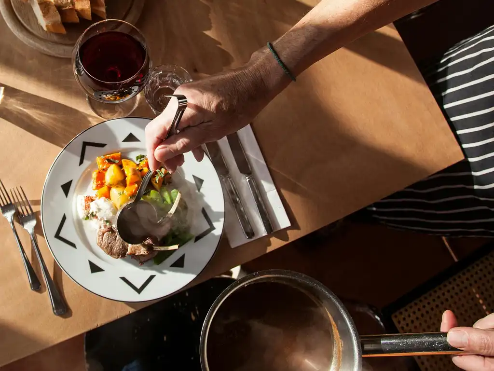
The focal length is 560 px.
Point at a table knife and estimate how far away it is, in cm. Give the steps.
Position in the image: (249, 178)
Edges: (230, 134), (271, 232)
Size in the image = √((271 − 230)² + (232 − 134)²) = 106 px
Real size ≈ 17.0 cm
Distance = focal length × real size / size in the image = 560 × 17.0 / 106 = 89.8 cm
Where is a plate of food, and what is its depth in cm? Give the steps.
Position in the image: (99, 205)
Edges: (51, 166), (207, 263)
Size in the image = √((207 − 51)² + (263 − 166)²) = 184 px
Real size ≈ 27.7 cm
Distance = focal length × real size / size in the image = 560 × 27.7 / 184 = 84.3 cm
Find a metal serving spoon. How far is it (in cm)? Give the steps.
Position in the image: (139, 205)
Edges: (127, 242), (183, 96)
Size in the image = √((183 − 127)² + (242 − 96)²) = 156 px
Real size ≈ 23.3 cm
Distance = focal length × real size / size in the image = 560 × 23.3 / 156 = 83.6 cm
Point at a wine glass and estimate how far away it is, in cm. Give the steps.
Position in the image: (111, 66)
Edges: (110, 19), (112, 118)
Size in the image = √((112 − 110)² + (118 − 19)²) = 99 px
Real size ≈ 14.4 cm
Distance = focal length × real size / size in the image = 560 × 14.4 / 99 = 81.5 cm
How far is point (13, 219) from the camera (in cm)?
83.8
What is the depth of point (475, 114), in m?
0.97
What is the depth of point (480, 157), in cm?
96.8
